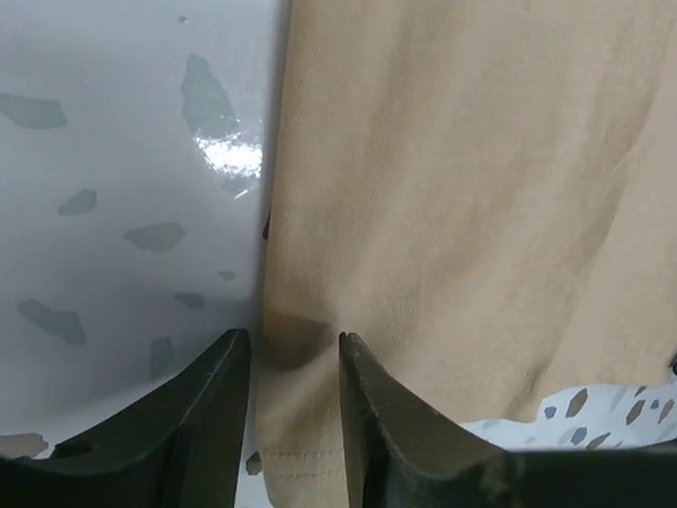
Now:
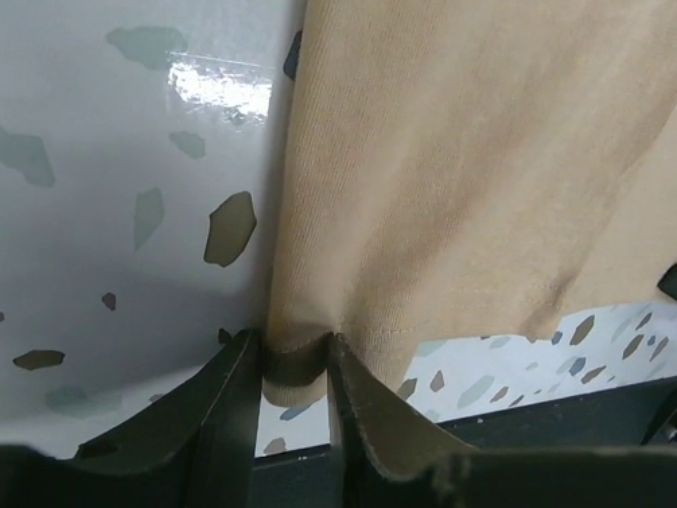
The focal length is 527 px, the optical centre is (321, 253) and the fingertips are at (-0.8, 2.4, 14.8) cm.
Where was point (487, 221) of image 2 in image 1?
[456, 327]
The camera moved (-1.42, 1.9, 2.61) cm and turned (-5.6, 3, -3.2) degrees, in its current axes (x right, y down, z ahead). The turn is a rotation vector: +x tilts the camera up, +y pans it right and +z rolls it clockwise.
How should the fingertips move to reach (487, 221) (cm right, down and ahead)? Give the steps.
Match in image 1: (456, 327)
Lens distortion: small
Corrected for the turn = (456, 327) rotated by (5.6, -3, 3.2) degrees = (423, 281)
Disparity in x = 423 - 487 = -64 px
Pixels from centre = 423 - 321 = 102 px
Depth = (focal length * move right - pixels from centre * move ahead) / disparity = (527 * (-1.42) - 102 * 2.61) / (-64) = (-748.34 - 266.22) / (-64) = -1014.56 / (-64) = 15.9 cm
Right of the camera = (x - centre x) * depth / focal length = (487 - 321) * 15.9 / 527 = 5.0 cm
Down from the camera = (y - centre y) * depth / focal length = (221 - 253) * 15.9 / 527 = -1.0 cm
Offset = (right, down, depth) - fingertips = (5.0, -1.0, 15.9) - (-0.8, 2.4, 14.8) = (5.8, -3.4, 1.1) cm
Is that point where the fingertips would close? no
